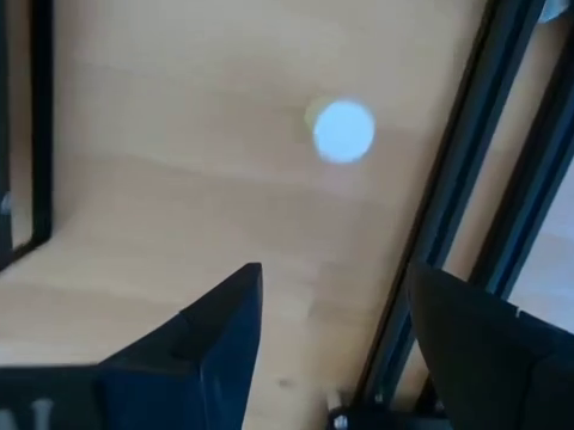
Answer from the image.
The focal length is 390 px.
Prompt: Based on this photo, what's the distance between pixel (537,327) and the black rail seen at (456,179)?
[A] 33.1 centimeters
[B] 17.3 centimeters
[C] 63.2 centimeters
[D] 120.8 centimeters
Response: B

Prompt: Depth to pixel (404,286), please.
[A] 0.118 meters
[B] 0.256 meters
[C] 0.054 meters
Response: B

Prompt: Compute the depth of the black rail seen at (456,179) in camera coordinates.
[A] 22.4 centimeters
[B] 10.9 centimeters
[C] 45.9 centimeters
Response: A

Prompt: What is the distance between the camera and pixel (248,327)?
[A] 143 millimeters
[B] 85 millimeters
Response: B

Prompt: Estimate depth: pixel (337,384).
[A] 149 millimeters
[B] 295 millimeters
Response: B

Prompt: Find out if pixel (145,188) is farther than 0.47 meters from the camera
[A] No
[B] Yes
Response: A

